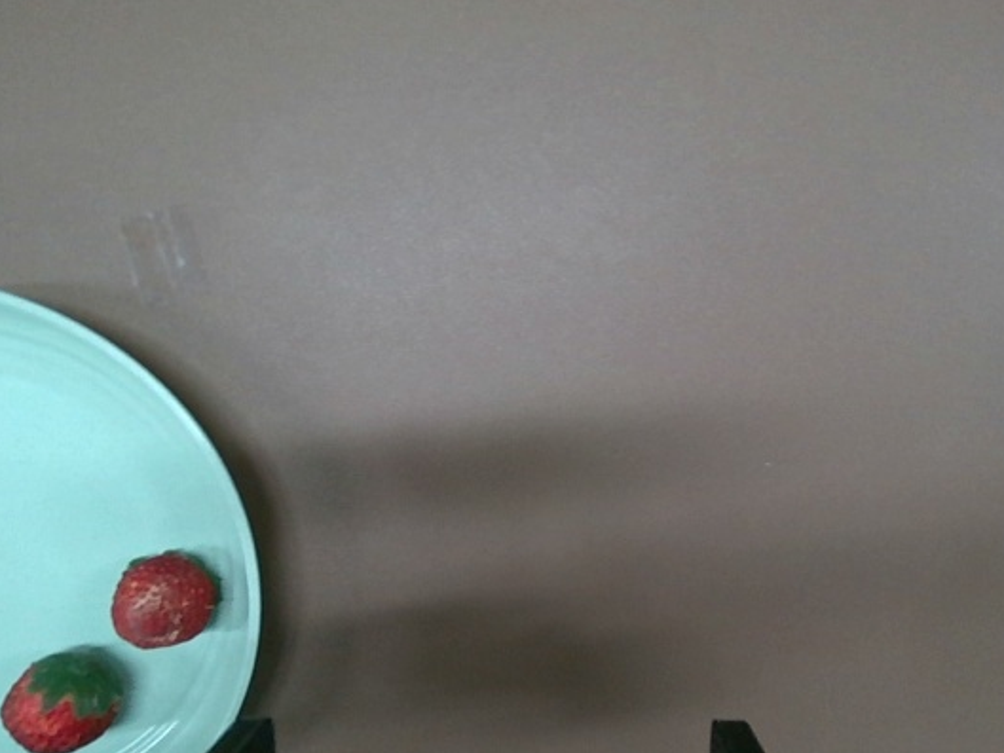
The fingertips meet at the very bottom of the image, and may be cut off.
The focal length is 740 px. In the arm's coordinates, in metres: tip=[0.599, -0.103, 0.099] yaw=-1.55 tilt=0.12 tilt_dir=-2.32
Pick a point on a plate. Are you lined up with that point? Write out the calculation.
Plate: at (42, 488)
Where the gripper would land: (487, 580)
Error right in the image: about -0.147 m
Error up in the image: about 0.041 m
Image right, in the arm's axes = (cos(yaw), sin(yaw)) = (cos(-1.55), sin(-1.55)) = (0.021, -1.000)
Image up, in the arm's axes = (-sin(yaw), cos(yaw)) = (1.000, 0.021)
Move = error right * image right + error up * image up = -0.147 * (0.021, -1.000) + 0.041 * (1.000, 0.021) = (0.038, 0.148) m
New position = tip + move = (0.599, -0.103) + (0.038, 0.148) = (0.637, 0.045) m
Distance to move = sqrt(0.038^2 + 0.148^2) = 0.153 m
Lined up (within 0.02 m)? 0.153 >= 0.02, so no
